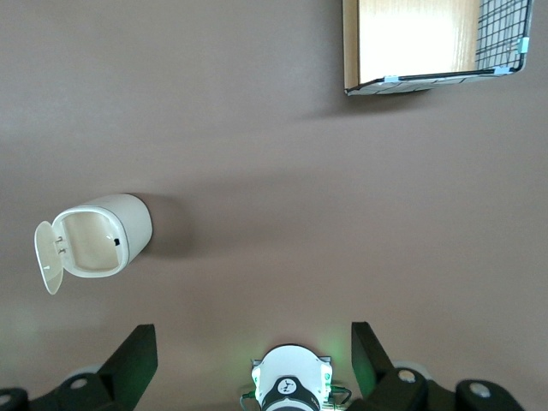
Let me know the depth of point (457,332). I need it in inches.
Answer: About 29.0 inches
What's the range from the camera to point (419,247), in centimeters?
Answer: About 68.5 centimeters
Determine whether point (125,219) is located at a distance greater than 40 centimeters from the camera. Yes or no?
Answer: Yes
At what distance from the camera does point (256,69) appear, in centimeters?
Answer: About 60.8 centimeters
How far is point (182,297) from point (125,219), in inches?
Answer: About 9.8 inches
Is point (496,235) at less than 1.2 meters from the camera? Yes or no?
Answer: Yes
